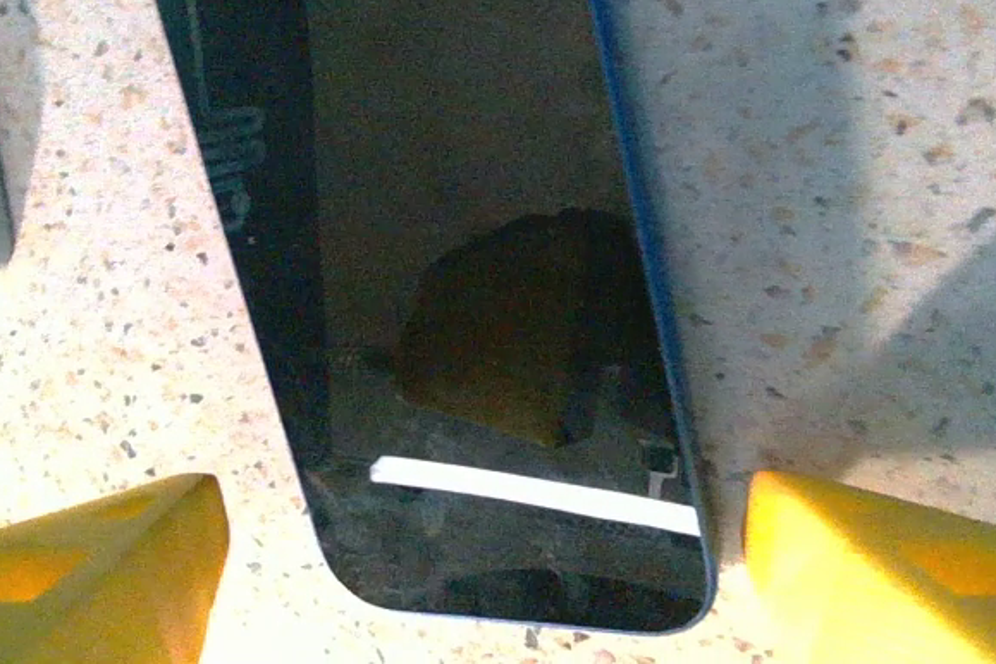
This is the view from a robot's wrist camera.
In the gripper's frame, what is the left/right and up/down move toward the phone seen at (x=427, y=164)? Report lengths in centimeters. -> 0.9 left and 3.9 up
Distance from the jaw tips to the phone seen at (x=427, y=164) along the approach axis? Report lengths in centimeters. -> 3.3
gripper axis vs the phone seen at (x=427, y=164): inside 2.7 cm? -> nope
